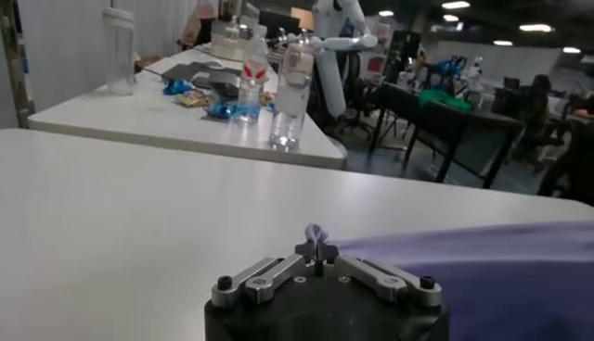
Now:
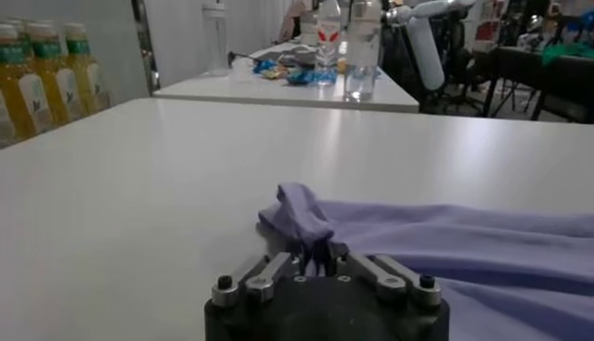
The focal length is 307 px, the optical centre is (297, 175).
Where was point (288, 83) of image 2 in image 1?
[207, 116]
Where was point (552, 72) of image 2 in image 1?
[426, 113]
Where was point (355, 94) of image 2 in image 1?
[283, 140]
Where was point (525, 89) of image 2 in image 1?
[404, 119]
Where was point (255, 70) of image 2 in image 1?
[166, 91]
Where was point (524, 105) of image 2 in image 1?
[403, 133]
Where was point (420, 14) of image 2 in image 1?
[329, 47]
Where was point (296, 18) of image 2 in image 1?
[204, 22]
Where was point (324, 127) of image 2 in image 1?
[259, 190]
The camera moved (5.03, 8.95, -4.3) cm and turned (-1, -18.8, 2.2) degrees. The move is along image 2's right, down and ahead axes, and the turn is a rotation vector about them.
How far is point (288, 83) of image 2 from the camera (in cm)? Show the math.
In image 1: (207, 116)
Lens distortion: small
With the camera's turn undone = (207, 116) rotated by (1, 18.8, -2.2) degrees = (308, 114)
Parallax in y = 114 - 83 = 31 px
Pixels from centre = 114 - 175 = -61 px
Depth = (focal length * move down - pixels from centre * move ahead) / parallax = (307 * 8.95 - (-61) * (-4.3)) / 31 = (2747.65 - 262.3) / 31 = 2485.35 / 31 = 80.2 cm
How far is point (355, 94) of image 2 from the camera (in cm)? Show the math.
In image 1: (283, 140)
Lens distortion: small
With the camera's turn undone = (283, 140) rotated by (1, 18.8, -2.2) degrees = (385, 132)
Parallax in y = 132 - 94 = 38 px
Pixels from centre = 132 - 175 = -43 px
Depth = (focal length * move down - pixels from centre * move ahead) / parallax = (307 * 8.95 - (-43) * (-4.3)) / 38 = (2747.65 - 184.9) / 38 = 2562.75 / 38 = 67.4 cm
